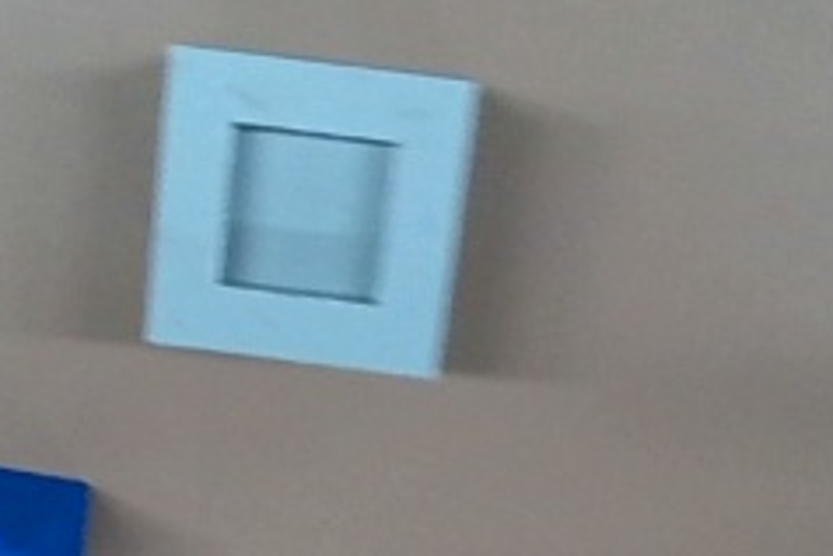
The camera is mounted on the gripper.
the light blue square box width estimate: 90 mm
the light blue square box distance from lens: 414 mm
